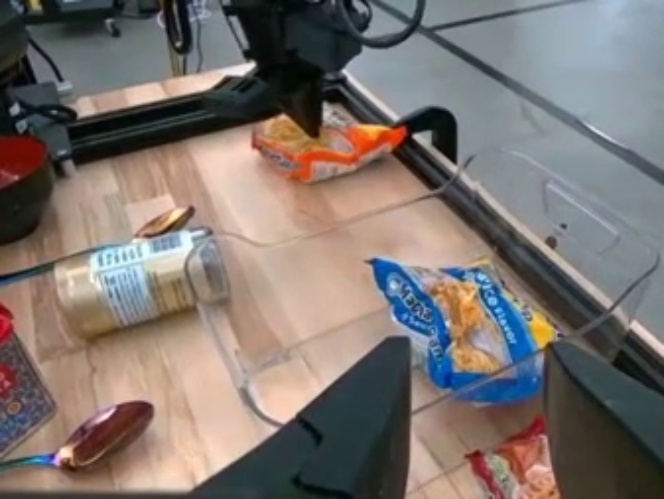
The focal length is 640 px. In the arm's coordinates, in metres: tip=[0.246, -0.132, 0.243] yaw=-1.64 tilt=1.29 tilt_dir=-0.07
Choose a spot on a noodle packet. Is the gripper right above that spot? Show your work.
Noodle packet: pixel (479, 334)
Where the gripper would land: below the image
Offset right in the image ≈ 0.026 m
Offset up in the image ≈ 0.218 m
Image right, in the arm's axes = (cos(yaw), sin(yaw)) = (cos(-1.64), sin(-1.64)) = (-0.069, -0.998)
Image up, in the arm's axes = (-sin(yaw), cos(yaw)) = (0.998, -0.069)
Move = offset right × image right + offset up × image up = 0.026 × (-0.069, -0.998) + 0.218 × (0.998, -0.069) = (0.216, -0.041) m
Goal = tip + move = (0.246, -0.132) + (0.216, -0.041) = (0.462, -0.173) m
Distance to move = √(0.216² + (-0.041)²) = 0.220 m
Lined up (within 0.02 m)? 0.220 ≥ 0.02, so no
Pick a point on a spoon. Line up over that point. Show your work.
Spoon: pixel (115, 425)
Where the gripper would land: below the image
Offset right in the image ≈ -0.196 m
Offset up in the image ≈ 0.173 m
Image right, in the arm's axes = (cos(yaw), sin(yaw)) = (cos(-1.64), sin(-1.64)) = (-0.069, -0.998)
Image up, in the arm's axes = (-sin(yaw), cos(yaw)) = (0.998, -0.069)
Move = offset right × image right + offset up × image up = -0.196 × (-0.069, -0.998) + 0.173 × (0.998, -0.069) = (0.186, 0.184) m
Goal = tip + move = (0.246, -0.132) + (0.186, 0.184) = (0.432, 0.052) m
Distance to move = √(0.186² + 0.184²) = 0.262 m
Lined up before the move (within 0.02 m)? 0.262 ≥ 0.02, so no
